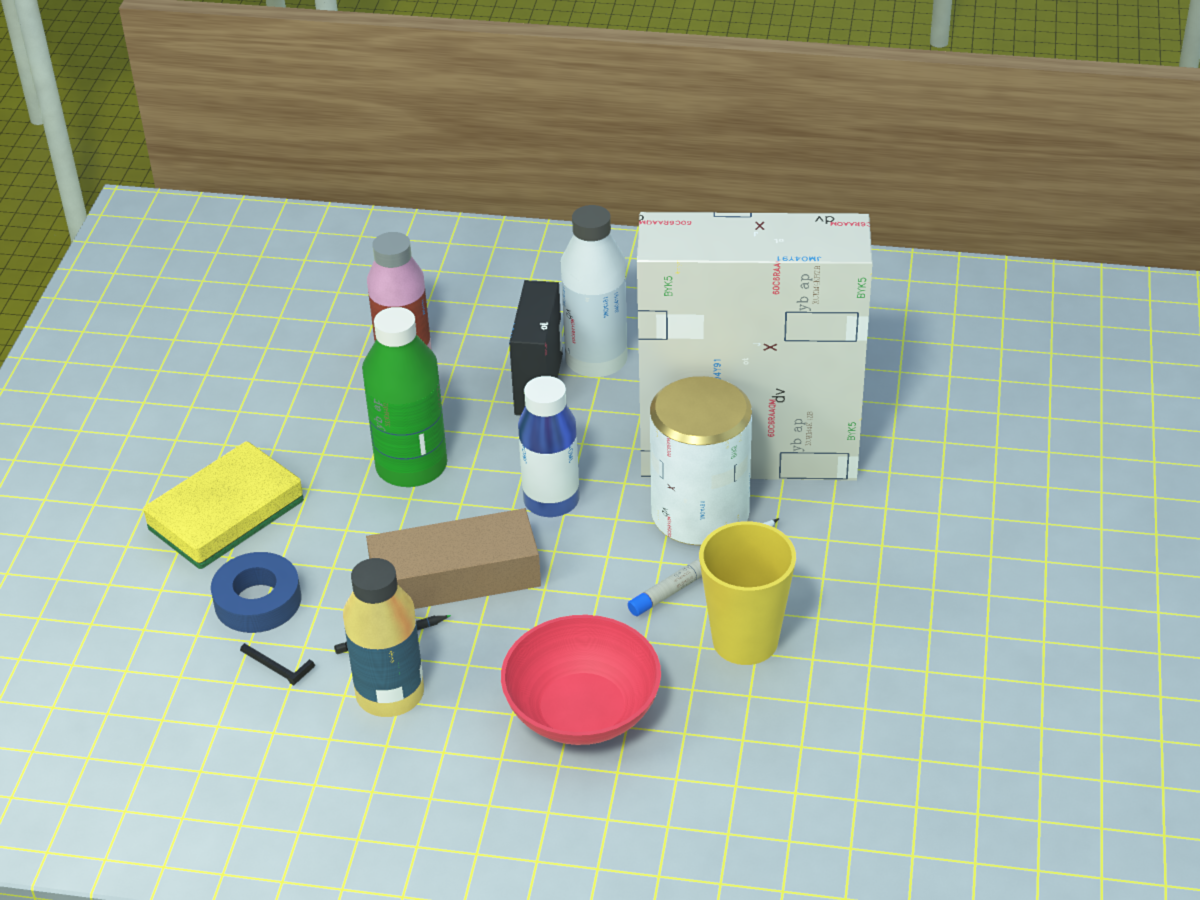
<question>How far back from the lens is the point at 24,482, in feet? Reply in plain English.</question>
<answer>5.6 ft.</answer>
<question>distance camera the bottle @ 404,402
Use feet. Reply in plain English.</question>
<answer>About 5.3 ft.</answer>
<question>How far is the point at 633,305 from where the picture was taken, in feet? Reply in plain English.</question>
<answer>It's about 6.0 ft away.</answer>
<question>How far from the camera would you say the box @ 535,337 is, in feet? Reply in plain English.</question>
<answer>It's roughly 5.5 ft from the lens.</answer>
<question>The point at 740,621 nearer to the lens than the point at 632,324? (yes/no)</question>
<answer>yes</answer>
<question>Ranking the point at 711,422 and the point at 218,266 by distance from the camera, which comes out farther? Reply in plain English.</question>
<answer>Farther: the point at 218,266</answer>
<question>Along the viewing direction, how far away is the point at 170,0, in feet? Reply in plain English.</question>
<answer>Approximately 6.6 ft.</answer>
